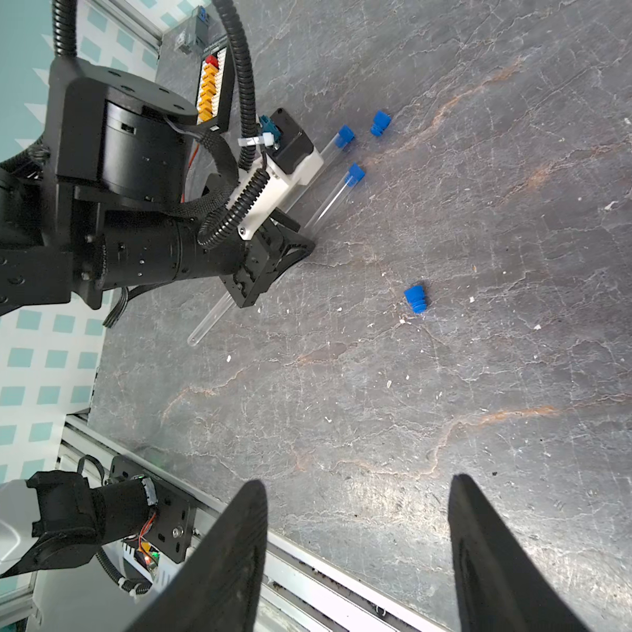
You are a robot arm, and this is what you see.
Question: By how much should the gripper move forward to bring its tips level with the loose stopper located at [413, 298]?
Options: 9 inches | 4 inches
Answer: 9 inches

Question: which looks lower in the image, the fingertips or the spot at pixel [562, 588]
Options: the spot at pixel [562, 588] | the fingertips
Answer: the spot at pixel [562, 588]

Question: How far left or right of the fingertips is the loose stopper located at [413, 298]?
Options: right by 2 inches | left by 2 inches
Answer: right by 2 inches

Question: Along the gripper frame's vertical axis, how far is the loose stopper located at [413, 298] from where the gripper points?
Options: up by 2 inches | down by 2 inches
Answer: down by 2 inches

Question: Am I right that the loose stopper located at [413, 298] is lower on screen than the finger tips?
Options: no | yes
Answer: no

